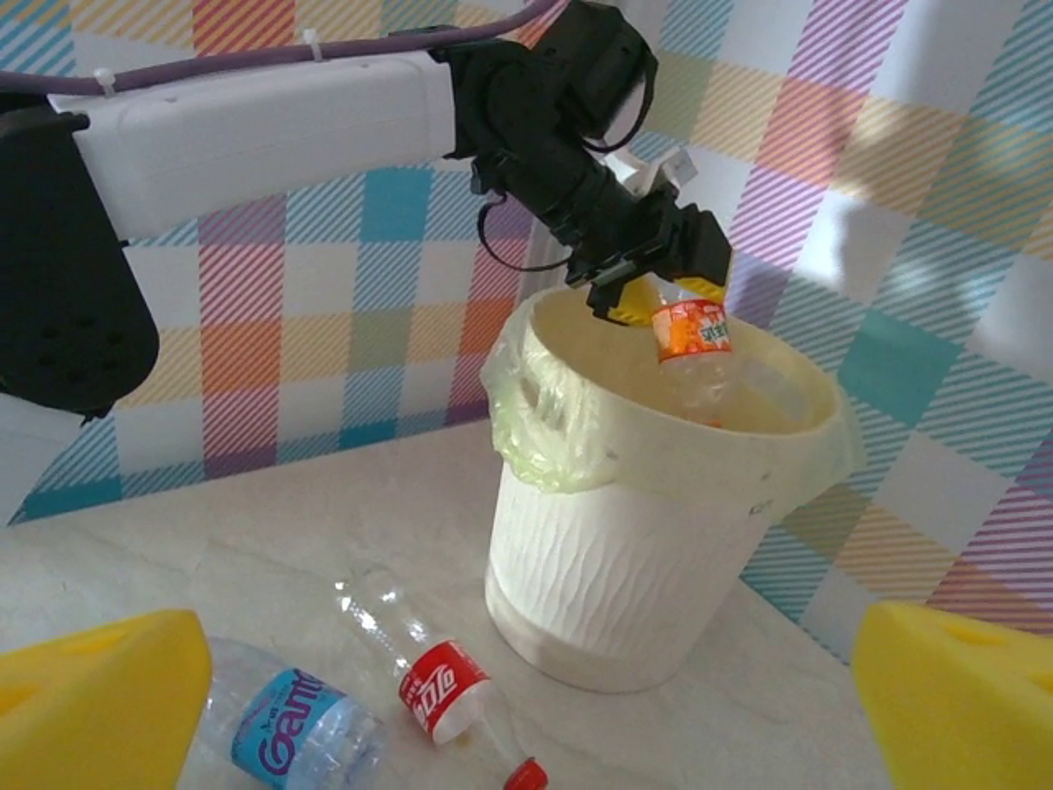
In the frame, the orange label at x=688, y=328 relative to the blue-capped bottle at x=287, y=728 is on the right.
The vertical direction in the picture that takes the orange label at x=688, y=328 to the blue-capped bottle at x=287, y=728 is down.
